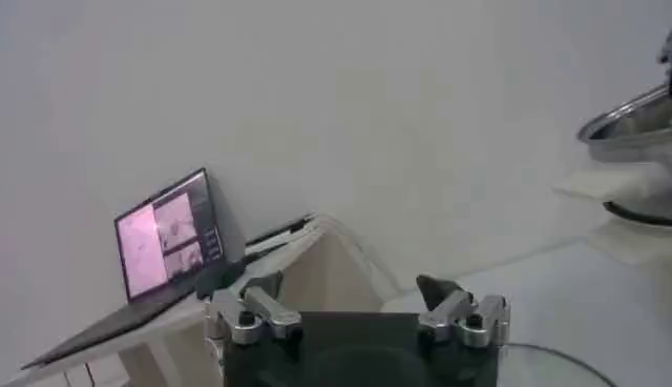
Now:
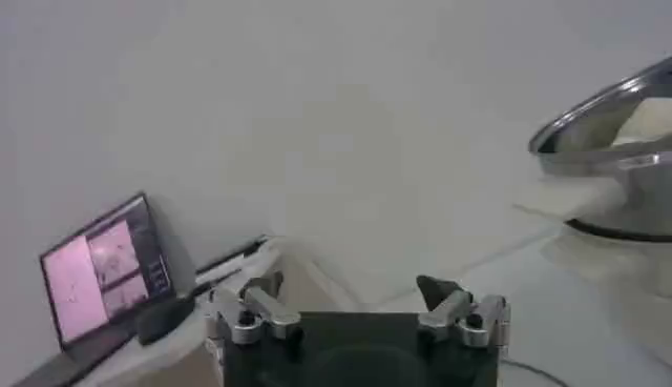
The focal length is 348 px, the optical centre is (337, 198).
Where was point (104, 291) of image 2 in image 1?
[165, 254]
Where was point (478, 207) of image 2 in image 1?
[524, 201]
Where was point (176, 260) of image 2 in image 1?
[229, 232]
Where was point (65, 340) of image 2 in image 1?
[131, 294]
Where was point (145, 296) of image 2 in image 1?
[200, 261]
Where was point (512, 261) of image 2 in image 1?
[557, 257]
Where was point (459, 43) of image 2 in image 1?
[516, 33]
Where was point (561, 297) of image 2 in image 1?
[605, 293]
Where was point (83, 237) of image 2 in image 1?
[150, 205]
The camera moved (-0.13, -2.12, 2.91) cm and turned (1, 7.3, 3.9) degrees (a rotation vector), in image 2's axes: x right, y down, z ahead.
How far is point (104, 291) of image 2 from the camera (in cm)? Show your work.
Match in image 1: (165, 254)
Lens distortion: small
Corrected for the turn = (165, 254) rotated by (-1, -7.3, -3.9) degrees = (110, 279)
Shift in y = 279 - 291 = -12 px
Pixels from centre = 279 - 198 = 81 px
Depth = (focal length * move down - pixels from centre * move ahead) / shift = (348 * (-2.12) - 81 * 2.91) / (-12) = (-737.76 - 235.71) / (-12) = -973.47 / (-12) = 81.1 cm
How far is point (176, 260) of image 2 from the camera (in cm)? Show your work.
Match in image 1: (229, 232)
Lens distortion: small
Corrected for the turn = (229, 232) rotated by (-1, -7.3, -3.9) degrees = (181, 249)
Shift in y = 249 - 260 = -11 px
Pixels from centre = 249 - 198 = 51 px
Depth = (focal length * move down - pixels from centre * move ahead) / shift = (348 * (-2.12) - 51 * 2.91) / (-11) = (-737.76 - 148.41) / (-11) = -886.17 / (-11) = 80.6 cm
